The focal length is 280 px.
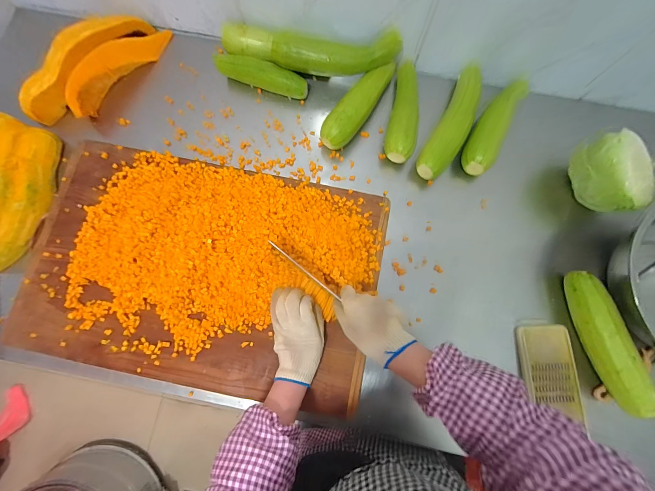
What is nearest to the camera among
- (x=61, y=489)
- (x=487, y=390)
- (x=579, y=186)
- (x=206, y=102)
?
(x=487, y=390)

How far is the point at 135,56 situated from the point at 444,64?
2.431 feet

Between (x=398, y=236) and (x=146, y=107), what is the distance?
663 mm

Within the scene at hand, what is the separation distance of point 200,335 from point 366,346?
0.323 metres

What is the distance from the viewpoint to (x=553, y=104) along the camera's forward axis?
0.706 meters

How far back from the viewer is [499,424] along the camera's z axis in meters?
0.303

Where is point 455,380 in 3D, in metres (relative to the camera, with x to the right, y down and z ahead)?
(0.157, 0.166, 0.345)

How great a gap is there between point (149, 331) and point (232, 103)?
1.755 ft

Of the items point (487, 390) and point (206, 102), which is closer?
point (487, 390)

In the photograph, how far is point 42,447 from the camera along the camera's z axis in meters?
1.277

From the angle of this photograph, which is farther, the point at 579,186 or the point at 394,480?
the point at 579,186

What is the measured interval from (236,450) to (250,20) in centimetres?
80.8

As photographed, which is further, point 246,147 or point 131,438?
point 131,438

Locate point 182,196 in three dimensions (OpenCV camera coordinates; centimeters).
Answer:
(-29.4, -9.8, 56.9)

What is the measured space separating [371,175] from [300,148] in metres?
0.175

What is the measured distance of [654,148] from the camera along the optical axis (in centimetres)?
79.9

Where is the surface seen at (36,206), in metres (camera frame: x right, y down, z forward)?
(-0.612, -0.082, 0.589)

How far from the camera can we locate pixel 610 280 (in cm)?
57.2

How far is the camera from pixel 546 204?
677 mm

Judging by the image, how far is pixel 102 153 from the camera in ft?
1.983

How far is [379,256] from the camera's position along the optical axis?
1.860 ft

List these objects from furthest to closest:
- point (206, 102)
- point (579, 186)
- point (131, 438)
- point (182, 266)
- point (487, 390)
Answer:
point (131, 438)
point (206, 102)
point (579, 186)
point (182, 266)
point (487, 390)

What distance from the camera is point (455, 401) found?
1.087 feet
